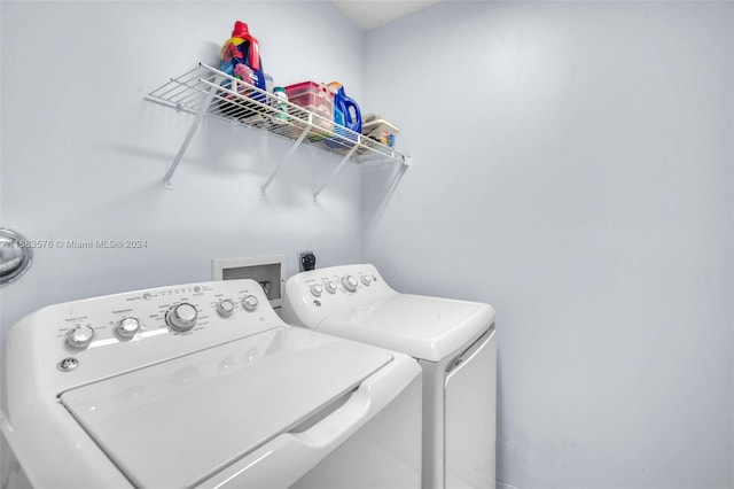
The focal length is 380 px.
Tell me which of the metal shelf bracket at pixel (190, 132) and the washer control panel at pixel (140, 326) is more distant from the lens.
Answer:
The metal shelf bracket
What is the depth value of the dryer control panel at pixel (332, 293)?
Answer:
146.9 centimetres
